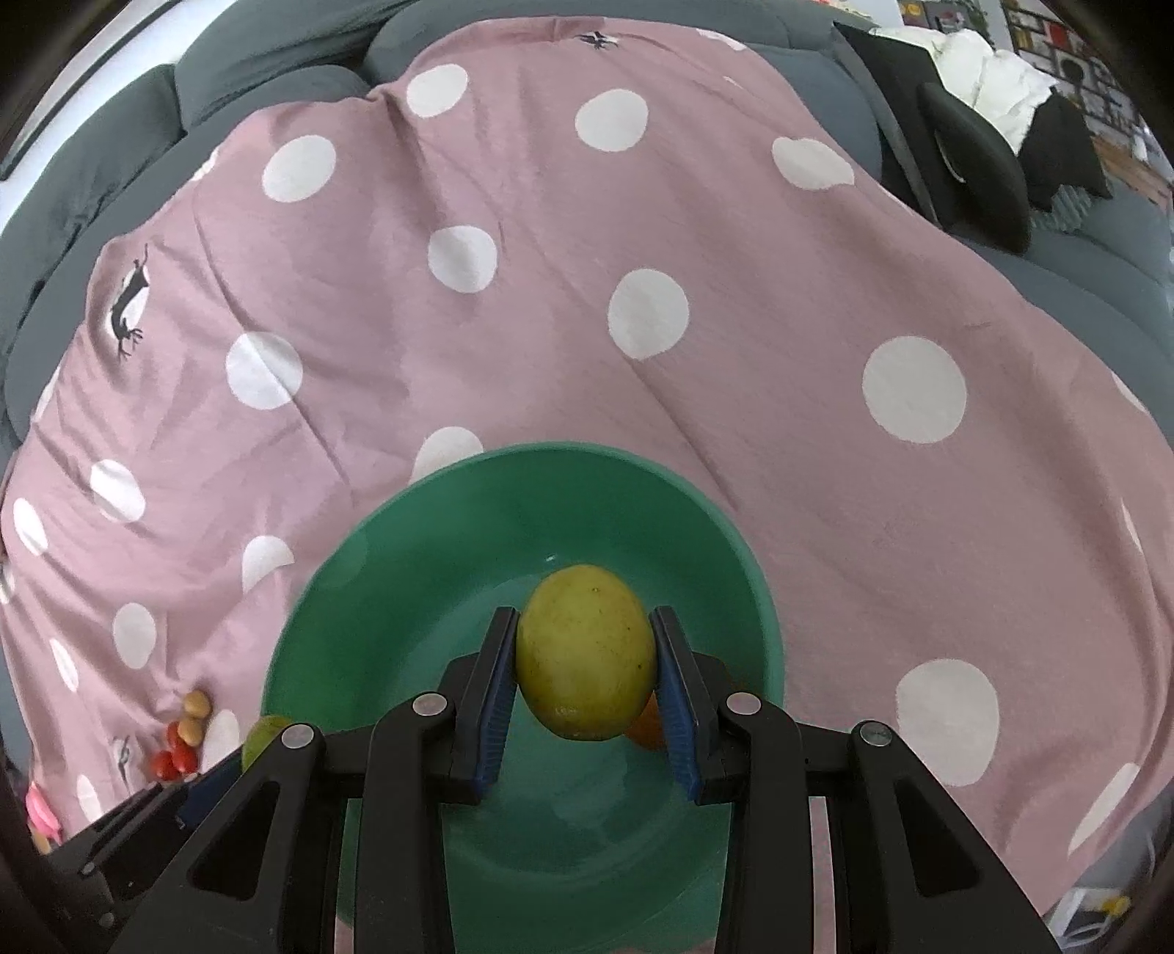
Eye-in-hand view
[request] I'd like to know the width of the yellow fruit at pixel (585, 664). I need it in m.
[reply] about 0.032 m
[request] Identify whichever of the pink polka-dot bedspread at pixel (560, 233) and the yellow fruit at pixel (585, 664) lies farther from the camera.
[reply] the pink polka-dot bedspread
